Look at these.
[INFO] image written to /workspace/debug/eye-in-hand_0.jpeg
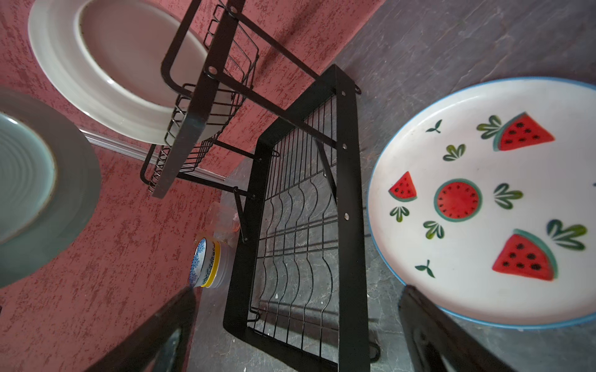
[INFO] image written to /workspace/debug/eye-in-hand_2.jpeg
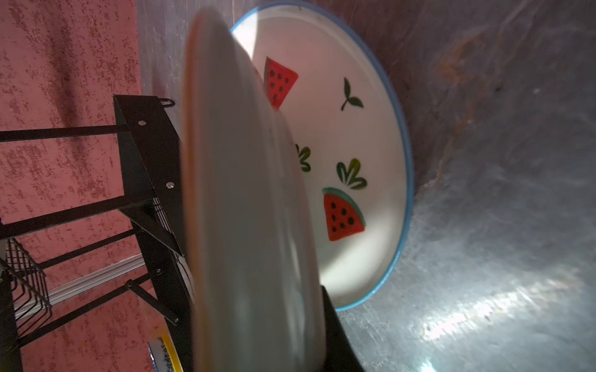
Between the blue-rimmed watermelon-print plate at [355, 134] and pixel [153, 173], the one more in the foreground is the blue-rimmed watermelon-print plate at [355, 134].
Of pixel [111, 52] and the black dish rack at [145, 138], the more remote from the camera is pixel [111, 52].
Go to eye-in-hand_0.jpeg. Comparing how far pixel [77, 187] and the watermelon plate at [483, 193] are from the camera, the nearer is the watermelon plate at [483, 193].
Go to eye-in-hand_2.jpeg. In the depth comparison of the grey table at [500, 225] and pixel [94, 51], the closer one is the grey table at [500, 225].
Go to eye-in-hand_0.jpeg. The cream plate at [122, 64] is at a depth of 9 in.
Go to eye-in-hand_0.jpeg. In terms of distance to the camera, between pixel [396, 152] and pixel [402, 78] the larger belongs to pixel [402, 78].
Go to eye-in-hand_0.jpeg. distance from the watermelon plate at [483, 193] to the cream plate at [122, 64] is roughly 15 in
